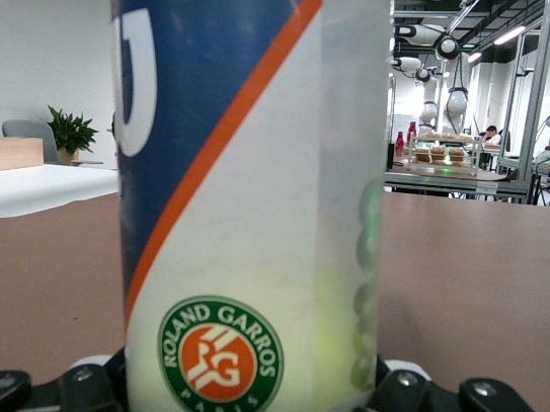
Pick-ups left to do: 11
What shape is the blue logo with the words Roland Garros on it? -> The Roland Garros logo is round, but it is green and orange rather than blue.
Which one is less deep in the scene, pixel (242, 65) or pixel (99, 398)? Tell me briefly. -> Should be pixel (242, 65).
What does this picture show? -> A close-up of a Roland Garros tube held by a black gripper over a brown surface, with a potted plant and white robot arms in the background.
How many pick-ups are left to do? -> 11 pick-ups
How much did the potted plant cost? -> Can't tell from the photo.
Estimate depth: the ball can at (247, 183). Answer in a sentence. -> The ball can at (247, 183) sits about 8.2cm away.
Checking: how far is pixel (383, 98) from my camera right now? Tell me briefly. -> About 9.1cm.
